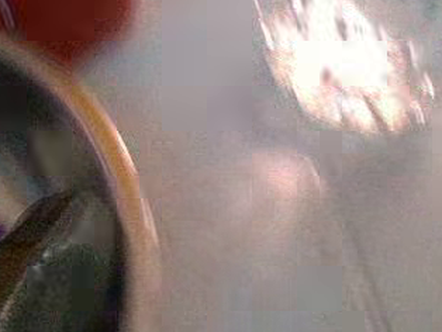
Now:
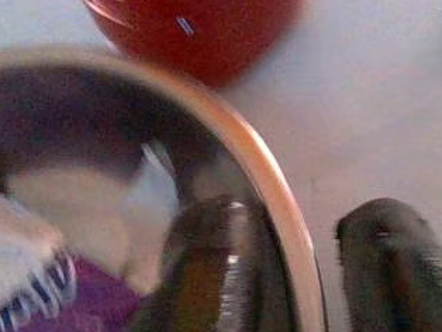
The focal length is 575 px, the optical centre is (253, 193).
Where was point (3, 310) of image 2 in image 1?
out of view
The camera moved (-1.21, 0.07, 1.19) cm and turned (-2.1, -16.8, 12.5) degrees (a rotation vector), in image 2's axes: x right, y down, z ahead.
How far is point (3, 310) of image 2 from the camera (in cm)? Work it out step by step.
Same point in image 1: out of view, so can't triangulate
Estimated depth ≈ 11.2 cm
